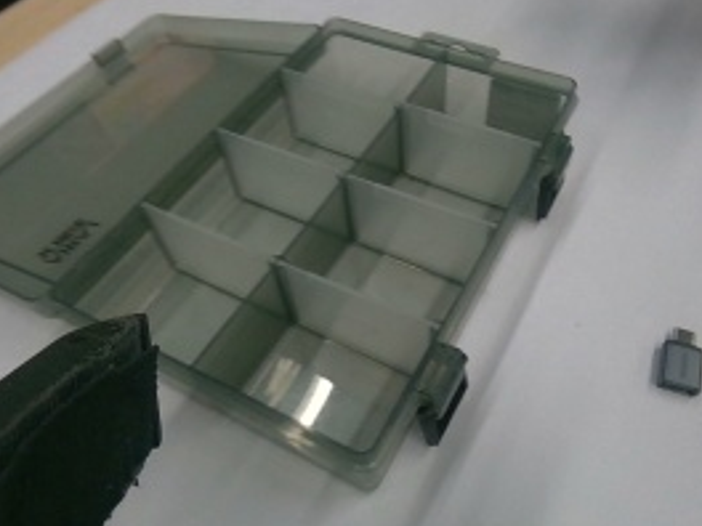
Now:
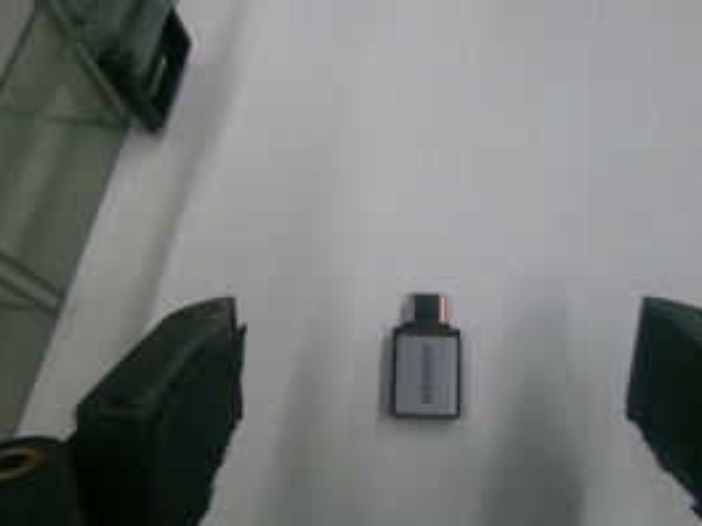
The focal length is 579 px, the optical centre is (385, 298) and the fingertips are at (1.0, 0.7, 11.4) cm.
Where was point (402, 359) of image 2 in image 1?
[670, 356]
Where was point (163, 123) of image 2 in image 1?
[547, 216]
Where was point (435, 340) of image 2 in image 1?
[689, 350]
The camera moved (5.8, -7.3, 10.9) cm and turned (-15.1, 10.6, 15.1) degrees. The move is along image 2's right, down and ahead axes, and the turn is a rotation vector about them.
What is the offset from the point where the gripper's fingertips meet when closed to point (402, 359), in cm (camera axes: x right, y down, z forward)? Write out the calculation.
Same point in image 1: (670, 356)
Lens distortion: small
Without the rotation = (670, 356) rotated by (15.1, -10.6, -15.1) degrees = (538, 145)
Parallax in y = 145 - 359 = -214 px
Pixels from centre = 145 - 298 = -153 px
Depth = (focal length × move down - pixels from centre × move ahead) / parallax = (579 × (-7.3) - (-153) × 10.9) / (-214) = (-4226.7 - (-1667.7)) / (-214) = -2559 / (-214) = 12.0 cm
Right of the camera = (x - centre x) × depth / focal length = (402 - 385) × 12.0 / 579 = 0.4 cm
Down from the camera = (y - centre y) × depth / focal length = (359 - 298) × 12.0 / 579 = 1.3 cm
Offset = (right, down, depth) - fingertips = (0.4, 1.3, 12.0) - (1.0, 0.7, 11.4) = (-0.6, 0.6, 0.6) cm
Between the fingers? yes
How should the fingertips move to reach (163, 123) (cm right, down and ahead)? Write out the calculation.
Same point in image 1: (547, 216)
Lens distortion: small
Without the rotation = (547, 216) rotated by (15.1, -10.6, -15.1) degrees = (396, 28)
Parallax in x = 396 - 163 = 233 px
Pixels from centre = 396 - 385 = 11 px
Depth = (focal length × move right - pixels from centre × move ahead) / parallax = (579 × 5.8 - 11 × 10.9) / 233 = (3358.2 - 119.9) / 233 = 3238.3 / 233 = 13.9 cm
Right of the camera = (x - centre x) × depth / focal length = (163 - 385) × 13.9 / 579 = -5.3 cm
Down from the camera = (y - centre y) × depth / focal length = (123 - 298) × 13.9 / 579 = -4.2 cm
Offset = (right, down, depth) - fingertips = (-5.3, -4.2, 13.9) - (1.0, 0.7, 11.4) = (-6.3, -4.9, 2.5) cm
Between the fingers? no
